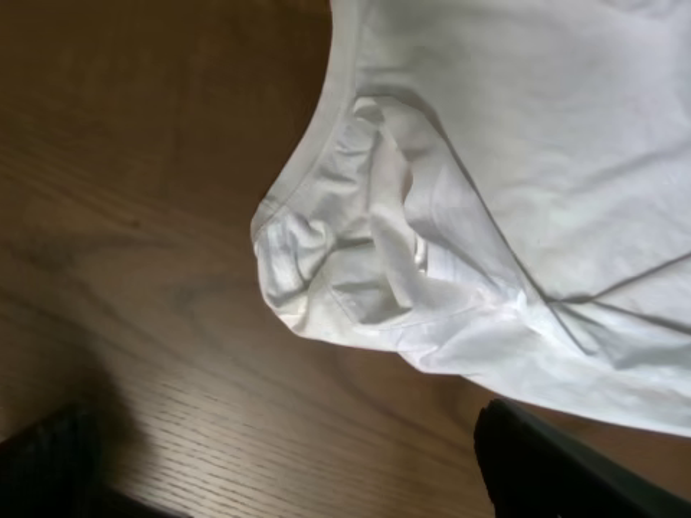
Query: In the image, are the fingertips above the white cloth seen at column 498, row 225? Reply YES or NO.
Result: NO
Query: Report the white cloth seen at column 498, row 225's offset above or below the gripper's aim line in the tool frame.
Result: down 5.6 cm
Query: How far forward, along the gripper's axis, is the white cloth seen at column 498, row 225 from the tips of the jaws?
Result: 24.9 cm
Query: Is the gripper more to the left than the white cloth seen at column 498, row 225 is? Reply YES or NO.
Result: YES
